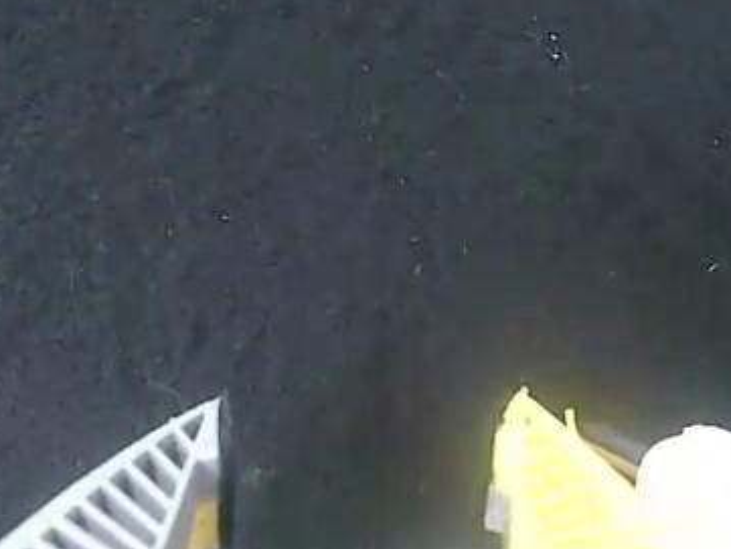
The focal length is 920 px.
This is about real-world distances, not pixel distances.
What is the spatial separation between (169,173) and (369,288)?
2.17 inches

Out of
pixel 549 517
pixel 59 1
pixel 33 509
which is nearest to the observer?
pixel 549 517

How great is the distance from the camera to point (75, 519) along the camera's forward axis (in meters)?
0.10

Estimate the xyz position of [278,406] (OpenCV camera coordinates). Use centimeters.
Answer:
(-1.8, 2.7, 18.7)

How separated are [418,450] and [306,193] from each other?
2.56 inches

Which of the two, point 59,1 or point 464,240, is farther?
point 59,1

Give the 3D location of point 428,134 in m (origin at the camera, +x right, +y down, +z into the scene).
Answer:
(0.015, -0.033, 0.220)

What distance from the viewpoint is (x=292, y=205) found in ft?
0.69

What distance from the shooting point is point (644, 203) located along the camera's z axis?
0.698 feet

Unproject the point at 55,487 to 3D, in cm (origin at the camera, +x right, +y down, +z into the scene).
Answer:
(-6.1, 4.2, 17.7)

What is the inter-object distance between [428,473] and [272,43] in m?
0.12

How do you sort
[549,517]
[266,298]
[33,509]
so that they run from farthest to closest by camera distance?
[266,298] → [33,509] → [549,517]

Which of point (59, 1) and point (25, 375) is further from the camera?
point (59, 1)

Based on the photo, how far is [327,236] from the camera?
8.12 inches

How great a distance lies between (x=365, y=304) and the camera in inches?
7.81

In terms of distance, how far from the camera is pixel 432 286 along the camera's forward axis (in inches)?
7.92

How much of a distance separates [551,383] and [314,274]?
0.06 m

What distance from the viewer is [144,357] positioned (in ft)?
0.63

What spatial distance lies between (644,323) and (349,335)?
0.206 ft

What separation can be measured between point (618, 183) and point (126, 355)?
0.12m

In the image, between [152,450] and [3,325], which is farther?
[3,325]

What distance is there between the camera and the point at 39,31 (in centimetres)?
23.2

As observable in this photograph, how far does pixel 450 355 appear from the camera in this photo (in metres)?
0.19
